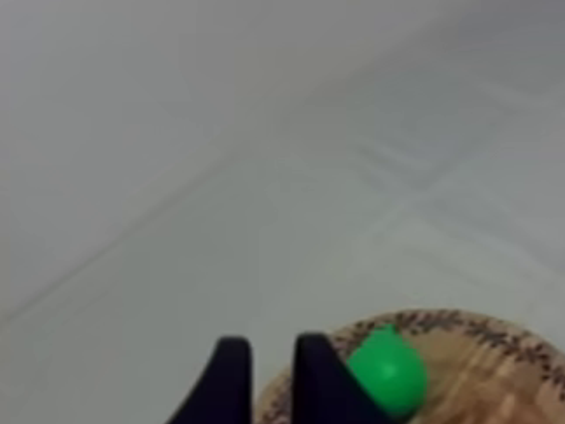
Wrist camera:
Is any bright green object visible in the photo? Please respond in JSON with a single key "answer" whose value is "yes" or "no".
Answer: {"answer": "yes"}
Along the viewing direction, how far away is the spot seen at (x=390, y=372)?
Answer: about 542 millimeters
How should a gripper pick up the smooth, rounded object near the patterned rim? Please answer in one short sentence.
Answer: It should close gently around opposite sides of the object so that it does not slip or roll away.
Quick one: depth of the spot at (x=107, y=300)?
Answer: about 731 millimeters
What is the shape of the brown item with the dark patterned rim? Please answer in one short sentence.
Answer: The brown item has a rounded outline.
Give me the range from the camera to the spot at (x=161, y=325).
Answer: about 694 millimeters
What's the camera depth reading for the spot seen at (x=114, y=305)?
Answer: about 723 millimeters
